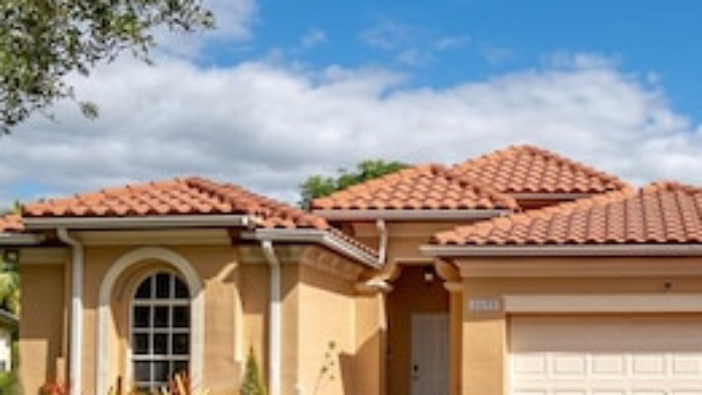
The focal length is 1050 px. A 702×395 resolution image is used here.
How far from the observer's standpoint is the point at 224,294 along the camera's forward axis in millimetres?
16166

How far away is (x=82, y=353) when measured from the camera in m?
16.4

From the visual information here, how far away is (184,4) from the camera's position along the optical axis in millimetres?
10219

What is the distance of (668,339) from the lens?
634 inches

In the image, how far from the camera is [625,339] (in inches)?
638

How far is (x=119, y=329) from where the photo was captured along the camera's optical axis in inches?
654

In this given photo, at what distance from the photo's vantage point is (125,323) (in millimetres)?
16622

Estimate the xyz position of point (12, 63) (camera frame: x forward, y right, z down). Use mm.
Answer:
(8962, -2764, -1076)

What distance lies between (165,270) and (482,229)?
507cm

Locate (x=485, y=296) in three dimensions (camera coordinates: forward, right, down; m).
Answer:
(16.48, 2.13, 1.58)

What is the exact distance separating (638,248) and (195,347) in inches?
273

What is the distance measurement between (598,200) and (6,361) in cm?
2445

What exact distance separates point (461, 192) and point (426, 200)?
2.39 feet

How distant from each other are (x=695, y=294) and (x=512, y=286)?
9.24 ft

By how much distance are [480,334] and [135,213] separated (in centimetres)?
559

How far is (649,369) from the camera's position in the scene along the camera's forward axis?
52.8 ft

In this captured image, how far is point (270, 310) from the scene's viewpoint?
52.9 ft

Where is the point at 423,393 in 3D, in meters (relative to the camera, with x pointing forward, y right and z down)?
(19.40, 1.36, 3.68)
